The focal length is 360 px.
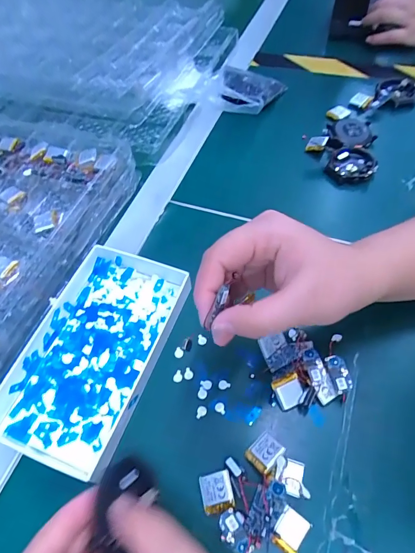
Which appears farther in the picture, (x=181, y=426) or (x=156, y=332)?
(x=156, y=332)

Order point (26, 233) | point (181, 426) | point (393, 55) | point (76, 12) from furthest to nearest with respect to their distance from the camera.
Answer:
1. point (76, 12)
2. point (393, 55)
3. point (26, 233)
4. point (181, 426)

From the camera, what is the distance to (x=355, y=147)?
41.5 cm

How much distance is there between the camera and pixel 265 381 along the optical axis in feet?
0.937

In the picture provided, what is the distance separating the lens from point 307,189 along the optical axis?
1.445 feet

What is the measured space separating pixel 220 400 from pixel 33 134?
0.367 meters

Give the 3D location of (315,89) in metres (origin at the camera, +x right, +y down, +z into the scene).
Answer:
(0.152, -0.263, 0.504)

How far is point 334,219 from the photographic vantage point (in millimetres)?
435

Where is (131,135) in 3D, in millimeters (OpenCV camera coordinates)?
(-97, -181, 458)

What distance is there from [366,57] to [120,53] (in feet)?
1.182

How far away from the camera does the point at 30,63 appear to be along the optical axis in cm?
49.3

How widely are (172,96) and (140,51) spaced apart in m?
0.079

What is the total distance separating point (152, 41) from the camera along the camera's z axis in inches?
20.21

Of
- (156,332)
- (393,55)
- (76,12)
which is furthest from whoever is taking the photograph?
(76,12)

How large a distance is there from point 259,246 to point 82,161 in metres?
0.267

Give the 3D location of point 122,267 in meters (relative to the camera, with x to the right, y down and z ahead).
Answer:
(-0.082, -0.009, 0.348)

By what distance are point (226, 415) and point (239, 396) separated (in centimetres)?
1.8

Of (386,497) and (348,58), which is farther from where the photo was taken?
(348,58)

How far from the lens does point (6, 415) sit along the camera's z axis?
0.283 meters

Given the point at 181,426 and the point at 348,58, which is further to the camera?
the point at 348,58

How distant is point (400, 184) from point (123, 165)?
11.96 inches

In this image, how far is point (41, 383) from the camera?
29.7 centimetres

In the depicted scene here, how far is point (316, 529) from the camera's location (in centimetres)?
23.2
